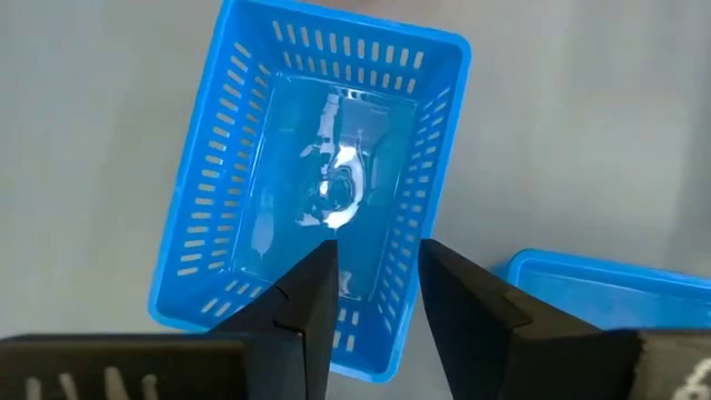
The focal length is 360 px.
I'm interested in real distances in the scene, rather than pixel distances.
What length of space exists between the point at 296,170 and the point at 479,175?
0.346 ft

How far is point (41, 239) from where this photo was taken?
0.222 meters

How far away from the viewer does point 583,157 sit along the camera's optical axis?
0.666 ft

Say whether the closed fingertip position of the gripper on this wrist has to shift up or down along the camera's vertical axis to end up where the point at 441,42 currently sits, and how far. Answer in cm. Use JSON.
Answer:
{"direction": "up", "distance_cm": 8.4}

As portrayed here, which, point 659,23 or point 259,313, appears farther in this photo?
point 659,23

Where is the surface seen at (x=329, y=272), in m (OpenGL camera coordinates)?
(-0.005, -0.017, -0.082)

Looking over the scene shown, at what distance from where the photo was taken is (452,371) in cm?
8.2

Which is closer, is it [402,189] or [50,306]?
[402,189]

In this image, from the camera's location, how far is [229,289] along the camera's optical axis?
0.196m

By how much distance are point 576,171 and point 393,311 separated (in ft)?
0.433

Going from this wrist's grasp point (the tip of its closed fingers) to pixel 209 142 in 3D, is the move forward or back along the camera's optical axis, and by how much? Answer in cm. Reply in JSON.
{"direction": "forward", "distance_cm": 5.8}

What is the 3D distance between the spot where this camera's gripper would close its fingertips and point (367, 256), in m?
0.099

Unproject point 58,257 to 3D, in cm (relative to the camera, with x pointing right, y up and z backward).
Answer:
(-18.2, -3.7, -22.1)

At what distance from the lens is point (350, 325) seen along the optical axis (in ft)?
0.617

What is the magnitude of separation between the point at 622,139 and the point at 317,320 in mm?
215

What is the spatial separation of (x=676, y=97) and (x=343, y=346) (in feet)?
0.742

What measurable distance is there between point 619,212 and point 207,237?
0.224m

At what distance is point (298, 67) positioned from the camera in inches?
7.96

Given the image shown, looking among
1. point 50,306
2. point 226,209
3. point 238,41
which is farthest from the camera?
point 50,306

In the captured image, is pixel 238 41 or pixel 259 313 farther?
pixel 238 41

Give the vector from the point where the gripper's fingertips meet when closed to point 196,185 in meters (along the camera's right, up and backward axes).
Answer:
(-0.082, 0.024, -0.056)

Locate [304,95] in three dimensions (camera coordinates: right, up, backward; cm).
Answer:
(-2.8, 6.0, -21.1)

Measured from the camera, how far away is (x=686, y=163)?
199 mm

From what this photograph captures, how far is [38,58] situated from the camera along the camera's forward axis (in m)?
0.225

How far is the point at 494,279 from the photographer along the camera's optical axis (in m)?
0.078

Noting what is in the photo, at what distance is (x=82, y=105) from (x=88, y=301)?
121 mm

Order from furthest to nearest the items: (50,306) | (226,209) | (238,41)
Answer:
(50,306), (226,209), (238,41)
